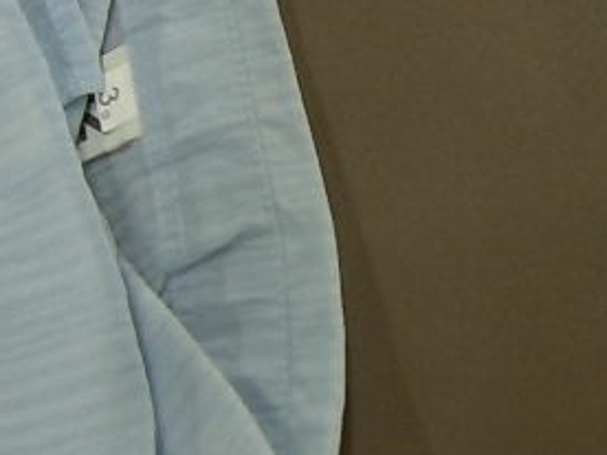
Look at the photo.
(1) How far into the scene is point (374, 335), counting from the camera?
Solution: 23.4 cm
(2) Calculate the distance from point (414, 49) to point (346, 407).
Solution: 8.5 cm
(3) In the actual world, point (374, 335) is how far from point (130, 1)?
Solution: 10.7 cm
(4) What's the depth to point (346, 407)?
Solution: 23.4 cm
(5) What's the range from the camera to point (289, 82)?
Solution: 24.8 cm
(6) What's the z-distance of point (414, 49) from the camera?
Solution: 23.8 cm
